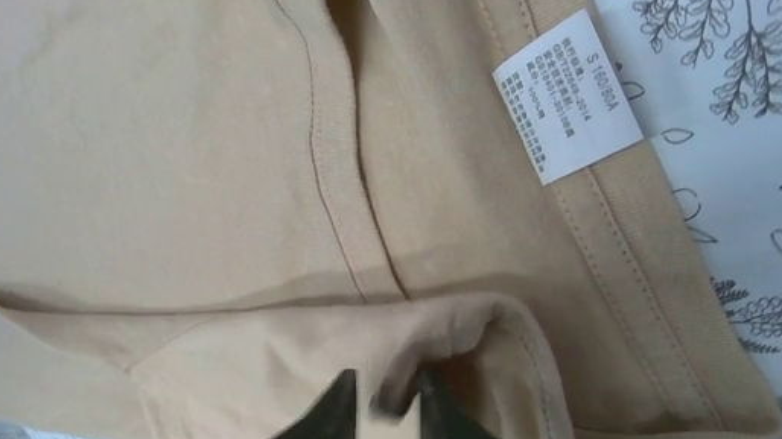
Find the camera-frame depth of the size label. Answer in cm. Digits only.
14.5
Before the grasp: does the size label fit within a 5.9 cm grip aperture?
yep
